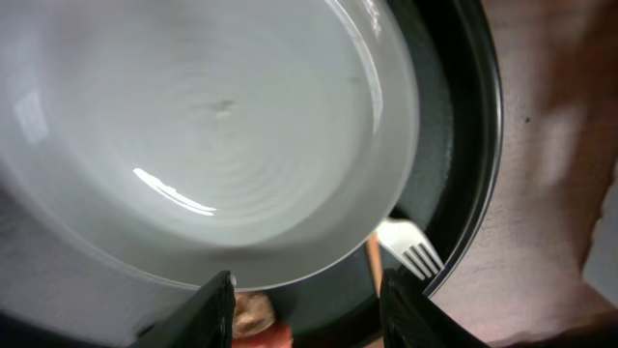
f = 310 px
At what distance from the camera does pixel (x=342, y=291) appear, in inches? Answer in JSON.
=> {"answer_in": 9.4}
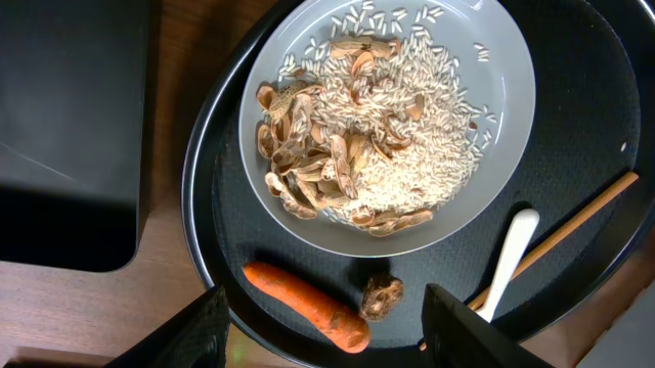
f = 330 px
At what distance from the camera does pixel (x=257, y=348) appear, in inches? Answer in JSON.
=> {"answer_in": 12.5}
